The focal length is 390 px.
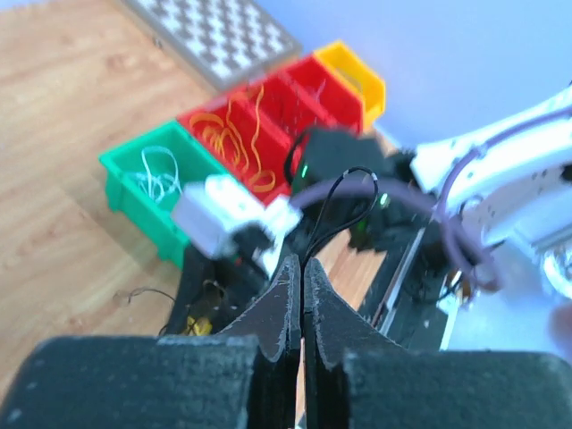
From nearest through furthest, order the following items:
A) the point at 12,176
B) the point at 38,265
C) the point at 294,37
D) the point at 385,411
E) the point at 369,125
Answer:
the point at 385,411 < the point at 38,265 < the point at 12,176 < the point at 369,125 < the point at 294,37

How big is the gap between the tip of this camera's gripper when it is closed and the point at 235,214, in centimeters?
8.8

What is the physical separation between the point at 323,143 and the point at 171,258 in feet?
1.002

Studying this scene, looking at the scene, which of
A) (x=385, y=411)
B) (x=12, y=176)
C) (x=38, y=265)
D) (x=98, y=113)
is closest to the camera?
(x=385, y=411)

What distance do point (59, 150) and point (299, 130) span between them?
38.3cm

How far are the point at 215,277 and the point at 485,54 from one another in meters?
0.742

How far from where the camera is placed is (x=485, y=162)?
337 millimetres

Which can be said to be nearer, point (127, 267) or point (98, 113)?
point (127, 267)

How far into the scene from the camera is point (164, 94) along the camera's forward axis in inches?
25.62

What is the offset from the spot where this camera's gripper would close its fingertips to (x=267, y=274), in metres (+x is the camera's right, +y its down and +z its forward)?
(-0.018, 0.022, 0.114)

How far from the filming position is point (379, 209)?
1.061ft

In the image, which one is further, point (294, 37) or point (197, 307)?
point (294, 37)

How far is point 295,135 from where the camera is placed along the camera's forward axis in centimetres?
72.4

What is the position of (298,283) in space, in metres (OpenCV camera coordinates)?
(0.004, 0.020, 0.110)

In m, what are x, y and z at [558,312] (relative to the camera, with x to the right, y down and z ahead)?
(0.605, 0.217, 0.818)

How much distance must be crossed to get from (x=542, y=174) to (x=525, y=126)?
126 mm

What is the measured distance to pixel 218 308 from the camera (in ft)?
0.916

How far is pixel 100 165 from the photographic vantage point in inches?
21.07

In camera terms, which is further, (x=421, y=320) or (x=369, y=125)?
(x=369, y=125)

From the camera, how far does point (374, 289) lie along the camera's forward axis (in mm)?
636

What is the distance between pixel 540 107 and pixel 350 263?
37.0 centimetres

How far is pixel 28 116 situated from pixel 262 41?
463 mm

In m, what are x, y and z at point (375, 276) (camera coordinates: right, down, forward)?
(0.154, 0.106, 0.651)

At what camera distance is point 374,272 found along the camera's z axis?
0.654 m

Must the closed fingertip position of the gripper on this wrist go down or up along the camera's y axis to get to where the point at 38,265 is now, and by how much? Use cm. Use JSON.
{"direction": "down", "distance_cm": 3.9}

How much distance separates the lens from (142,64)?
0.662 m

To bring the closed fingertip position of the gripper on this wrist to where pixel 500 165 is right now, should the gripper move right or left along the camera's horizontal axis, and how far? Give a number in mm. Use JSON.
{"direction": "right", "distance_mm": 184}
